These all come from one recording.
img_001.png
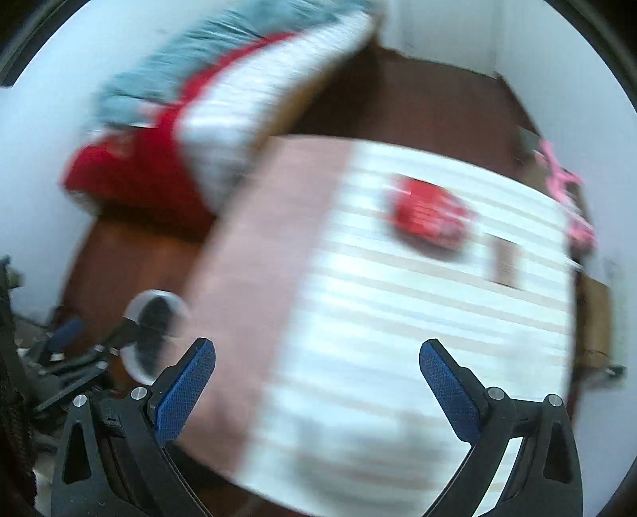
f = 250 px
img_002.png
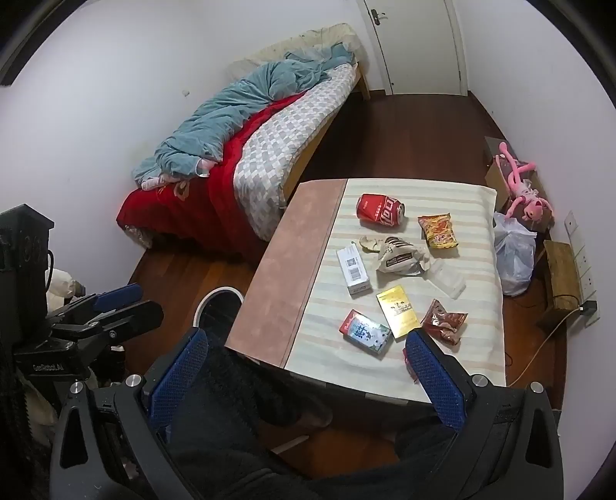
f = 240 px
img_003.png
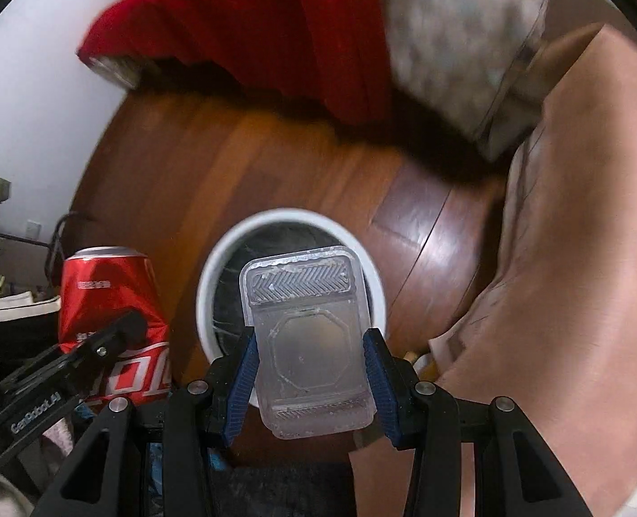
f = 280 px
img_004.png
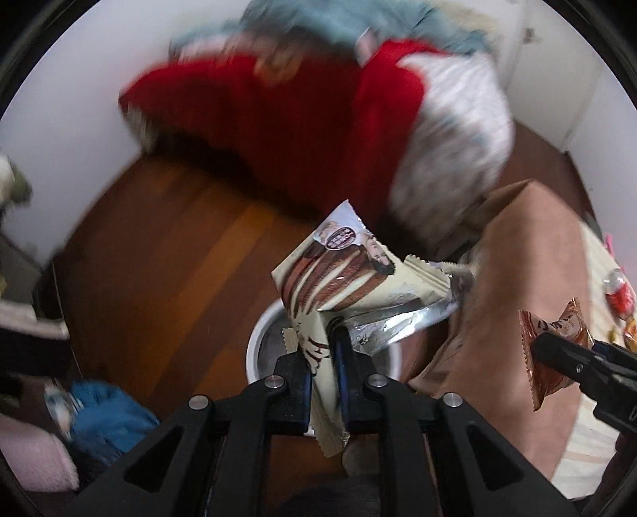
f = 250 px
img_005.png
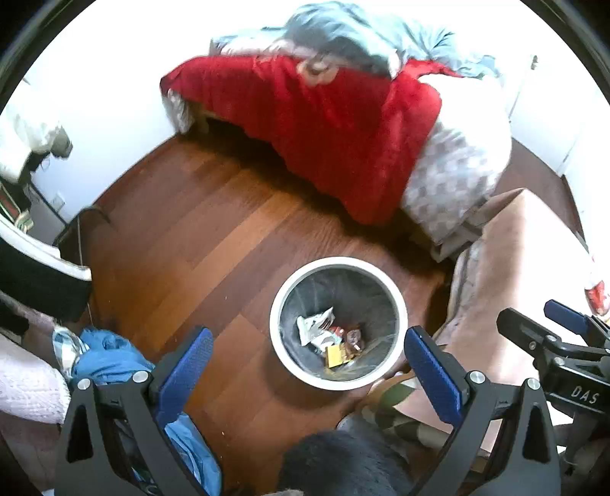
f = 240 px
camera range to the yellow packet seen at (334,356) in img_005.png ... 21 inches
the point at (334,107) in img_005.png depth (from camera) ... 21 inches
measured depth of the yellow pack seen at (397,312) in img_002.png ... 16 inches
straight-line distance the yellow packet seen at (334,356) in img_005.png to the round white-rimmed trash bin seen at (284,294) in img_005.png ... 9 inches
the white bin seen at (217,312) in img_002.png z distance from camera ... 35 inches
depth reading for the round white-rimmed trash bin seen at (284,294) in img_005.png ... 16 inches
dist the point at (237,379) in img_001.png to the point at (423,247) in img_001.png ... 11 inches
